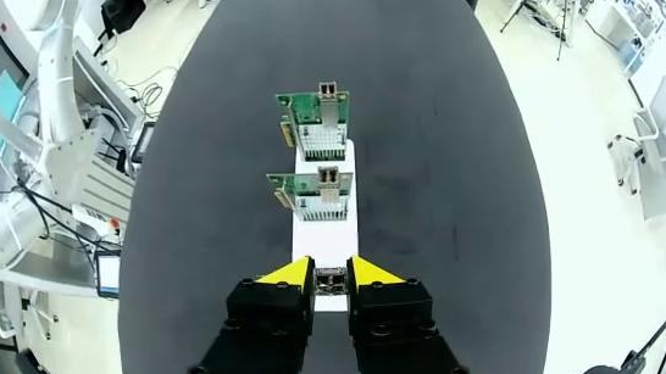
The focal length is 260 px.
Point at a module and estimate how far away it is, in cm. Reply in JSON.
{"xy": [314, 124], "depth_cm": 25.8}
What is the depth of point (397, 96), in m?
0.398
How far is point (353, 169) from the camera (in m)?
0.344
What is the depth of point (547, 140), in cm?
126.0
